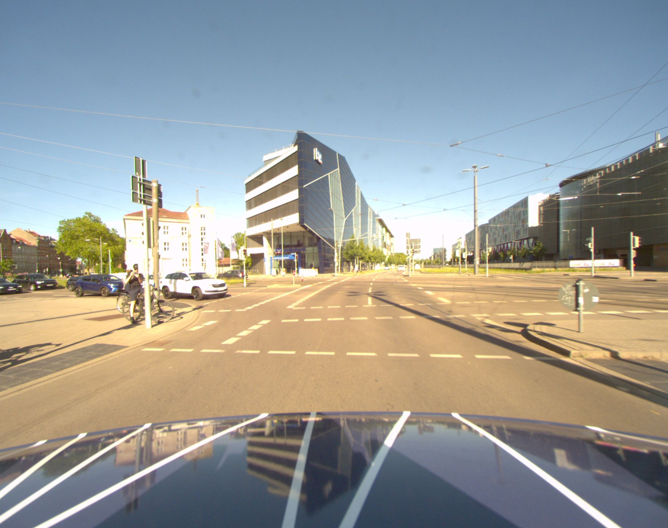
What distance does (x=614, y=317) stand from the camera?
26.8ft

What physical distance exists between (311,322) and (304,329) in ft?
2.97

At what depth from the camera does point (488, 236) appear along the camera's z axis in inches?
1188

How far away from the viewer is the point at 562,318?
8.21m

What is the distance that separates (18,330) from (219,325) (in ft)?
18.7

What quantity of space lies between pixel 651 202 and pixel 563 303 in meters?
77.3

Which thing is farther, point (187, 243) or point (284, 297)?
point (187, 243)

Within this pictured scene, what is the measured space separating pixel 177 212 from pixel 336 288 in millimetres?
57436

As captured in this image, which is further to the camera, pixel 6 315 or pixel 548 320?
pixel 6 315

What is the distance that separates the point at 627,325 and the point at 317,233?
133 feet

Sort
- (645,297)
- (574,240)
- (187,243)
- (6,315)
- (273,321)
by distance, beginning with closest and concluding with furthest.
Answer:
1. (273,321)
2. (6,315)
3. (645,297)
4. (187,243)
5. (574,240)

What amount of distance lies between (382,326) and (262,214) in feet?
159

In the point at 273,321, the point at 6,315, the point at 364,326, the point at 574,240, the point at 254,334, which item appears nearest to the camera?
the point at 254,334

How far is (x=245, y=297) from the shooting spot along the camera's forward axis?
16161 mm

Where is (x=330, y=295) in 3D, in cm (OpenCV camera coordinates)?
(-27, 178, 1573)

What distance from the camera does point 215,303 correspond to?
548 inches

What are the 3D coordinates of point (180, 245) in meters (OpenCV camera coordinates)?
(-34.04, -4.14, 58.70)

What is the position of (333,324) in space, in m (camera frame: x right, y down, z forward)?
(-0.05, 1.77, 7.97)

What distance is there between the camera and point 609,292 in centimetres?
1447

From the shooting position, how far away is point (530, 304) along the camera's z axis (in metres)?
10.6

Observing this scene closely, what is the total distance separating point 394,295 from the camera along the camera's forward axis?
14.9 meters

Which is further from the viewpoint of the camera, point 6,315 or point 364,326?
point 6,315

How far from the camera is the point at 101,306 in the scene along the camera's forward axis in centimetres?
1257
